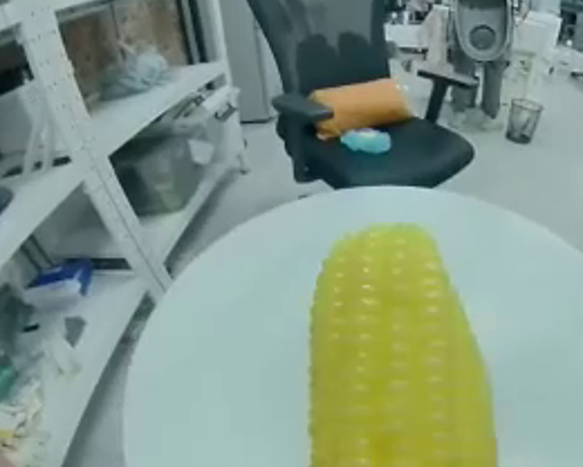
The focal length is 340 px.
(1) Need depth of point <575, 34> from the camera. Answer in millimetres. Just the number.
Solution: 3680
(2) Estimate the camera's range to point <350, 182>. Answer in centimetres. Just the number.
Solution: 92.4
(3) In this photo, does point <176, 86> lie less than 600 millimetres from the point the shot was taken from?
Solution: No.
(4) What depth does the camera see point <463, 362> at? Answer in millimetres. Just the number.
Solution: 84
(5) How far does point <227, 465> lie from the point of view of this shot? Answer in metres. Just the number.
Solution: 0.217
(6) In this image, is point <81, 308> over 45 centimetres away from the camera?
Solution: Yes.
